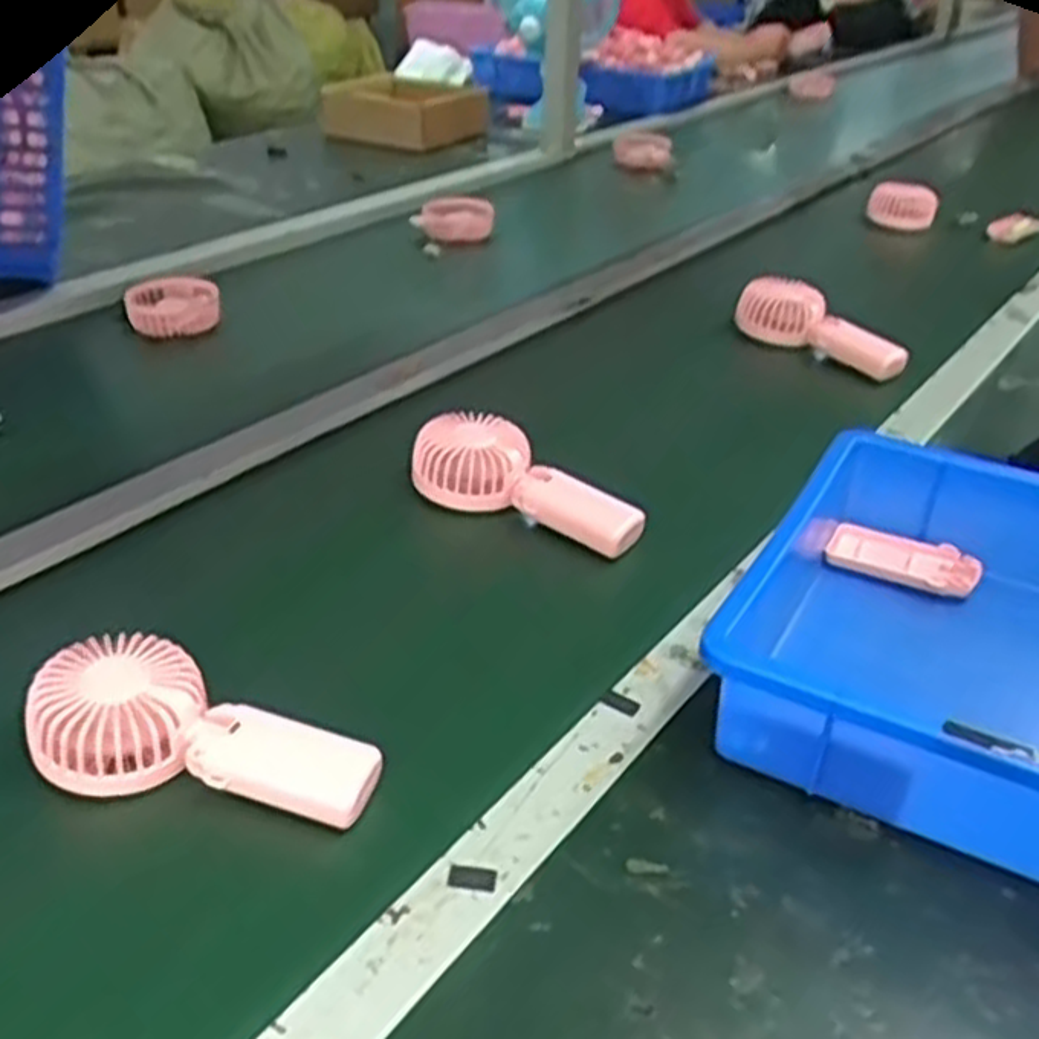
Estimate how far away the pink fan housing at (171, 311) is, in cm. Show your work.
Endpoints: (124, 311), (220, 302)
True size ≈ 9.7 cm
Size in pixels = √((220 - 124)² + (311 - 302)²) = 96 px
Focal length ≈ 1060 px
Distance = focal length · true size / size in pixels = 1060 · 9.7 / 96 = 107.1 cm
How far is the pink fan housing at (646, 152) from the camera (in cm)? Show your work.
Endpoints: (612, 152), (673, 152)
True size ≈ 9.5 cm
Size in pixels = 673 - 612 = 61 px
Distance = focal length · true size / size in pixels = 1060 · 9.5 / 61 = 165.1 cm
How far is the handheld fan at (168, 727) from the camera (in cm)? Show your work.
Endpoints: (24, 709), (383, 754)
True size ≈ 18.7 cm
Size in pixels = √((383 - 24)² + (754 - 709)²) = 362 px
Distance = focal length · true size / size in pixels = 1060 · 18.7 / 362 = 54.8 cm
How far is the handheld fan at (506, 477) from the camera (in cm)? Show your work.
Endpoints: (413, 446), (646, 518)
True size ≈ 18.3 cm
Size in pixels = √((646 - 413)² + (518 - 446)²) = 244 px
Distance = focal length · true size / size in pixels = 1060 · 18.3 / 244 = 79.5 cm
